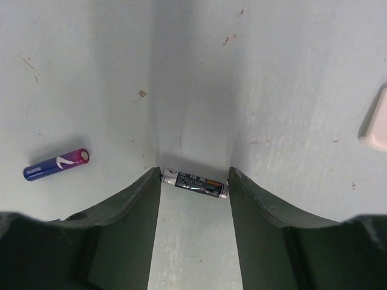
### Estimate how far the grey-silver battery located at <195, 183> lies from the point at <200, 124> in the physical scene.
Around 1.5 inches

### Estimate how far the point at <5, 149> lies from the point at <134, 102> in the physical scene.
Around 3.8 inches

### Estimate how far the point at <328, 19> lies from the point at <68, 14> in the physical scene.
Around 5.6 inches

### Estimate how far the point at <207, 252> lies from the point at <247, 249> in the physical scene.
Around 3.2 inches

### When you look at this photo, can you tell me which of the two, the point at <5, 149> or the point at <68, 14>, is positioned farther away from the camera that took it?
The point at <5, 149>

